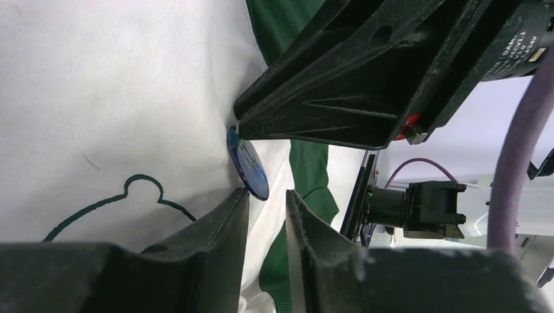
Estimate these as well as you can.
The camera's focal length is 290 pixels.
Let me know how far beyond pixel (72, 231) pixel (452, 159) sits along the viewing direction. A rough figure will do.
25 in

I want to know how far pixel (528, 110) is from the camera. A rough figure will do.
3 in

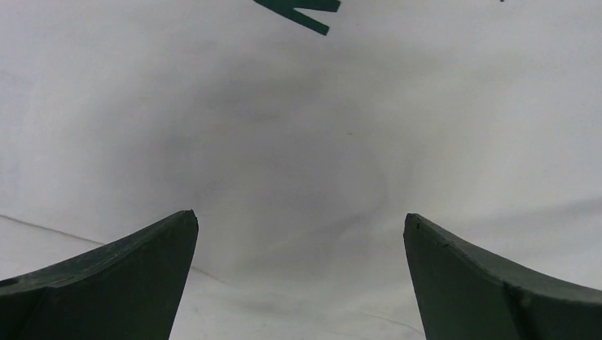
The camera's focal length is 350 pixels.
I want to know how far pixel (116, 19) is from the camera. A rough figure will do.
5 in

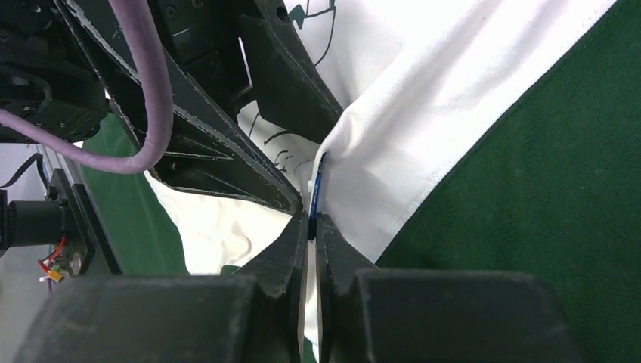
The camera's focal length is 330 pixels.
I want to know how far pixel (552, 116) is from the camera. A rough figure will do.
5 in

